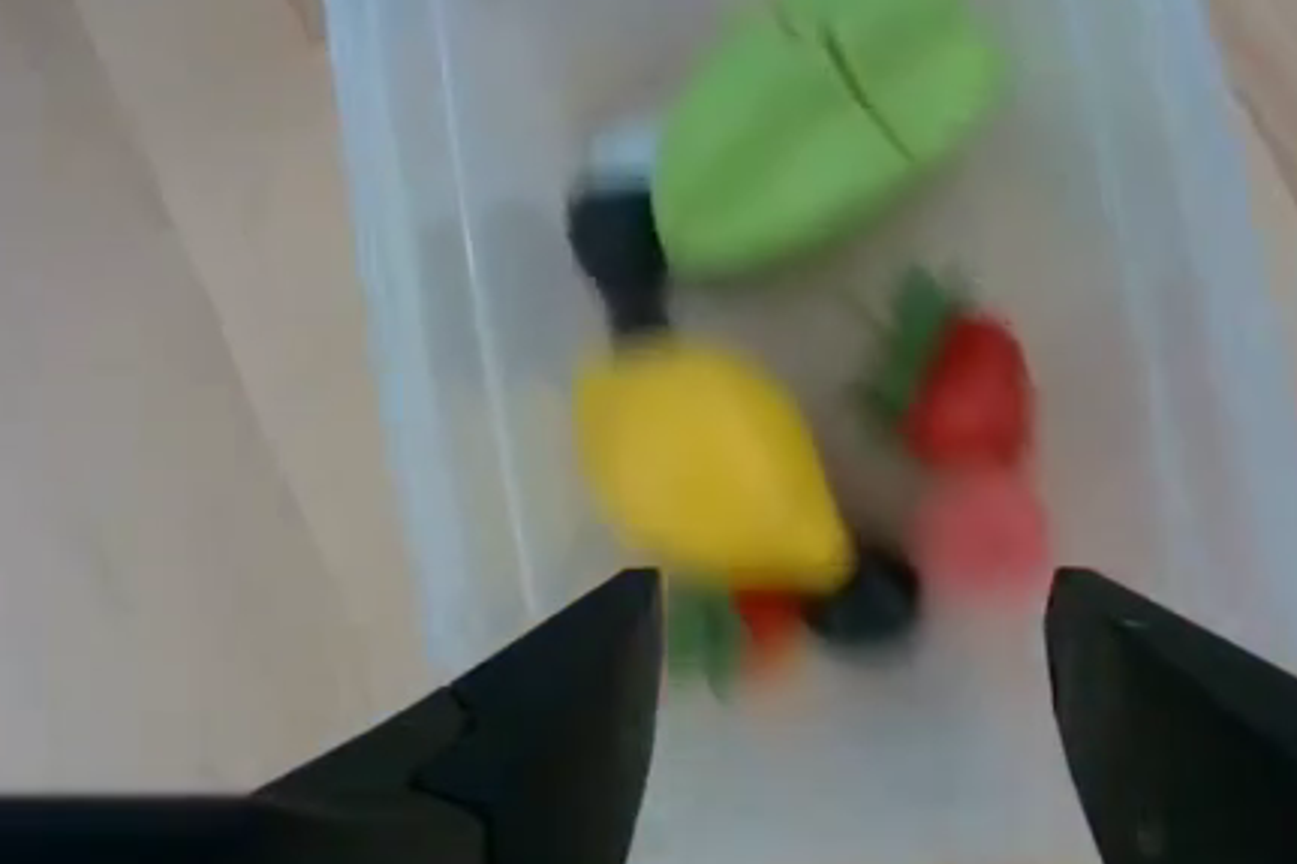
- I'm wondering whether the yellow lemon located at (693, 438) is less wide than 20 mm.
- Nope.
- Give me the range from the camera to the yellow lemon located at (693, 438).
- Relative to the camera, the yellow lemon located at (693, 438) sits at a depth of 0.176 m.
